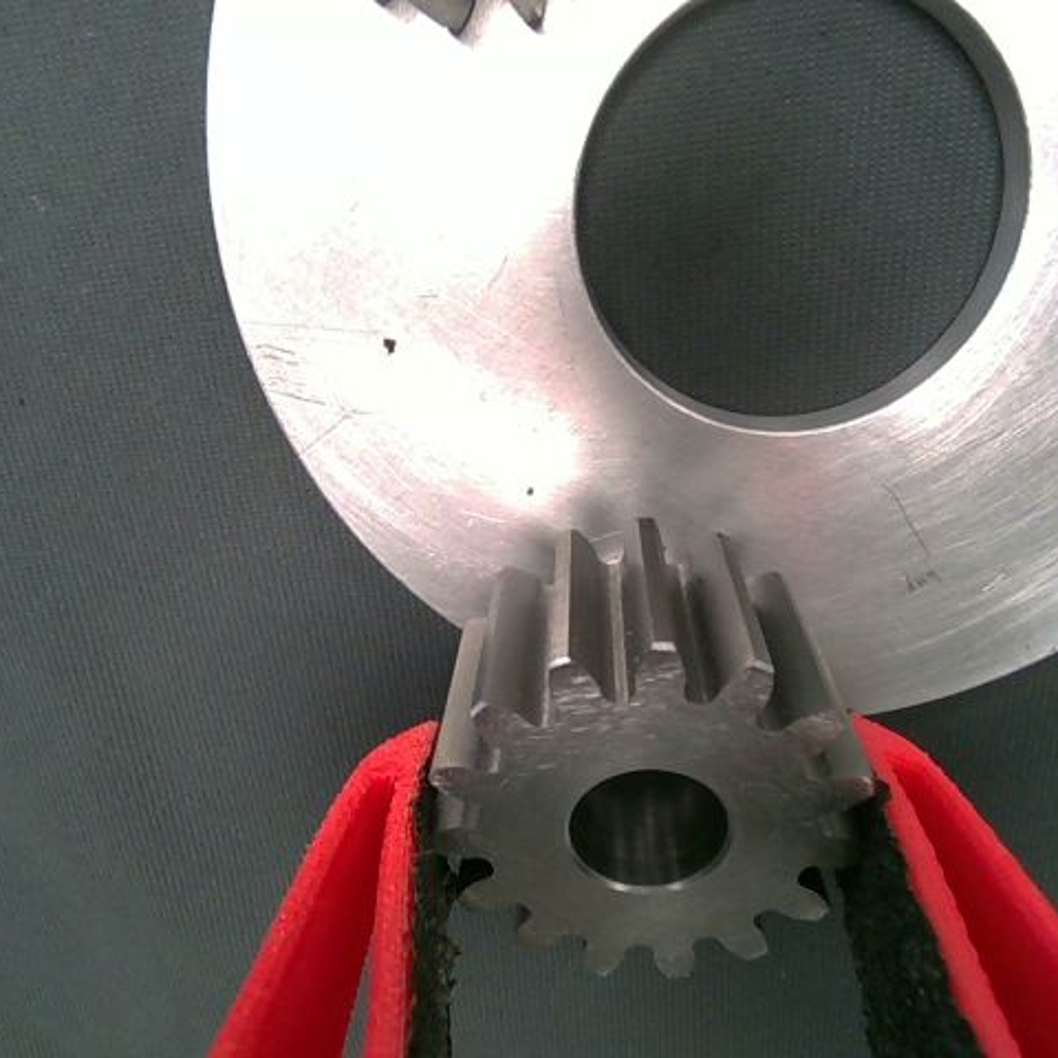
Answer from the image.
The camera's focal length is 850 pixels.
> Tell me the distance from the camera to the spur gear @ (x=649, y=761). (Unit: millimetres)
Roughly 77 millimetres
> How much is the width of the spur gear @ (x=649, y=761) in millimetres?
Roughly 39 millimetres
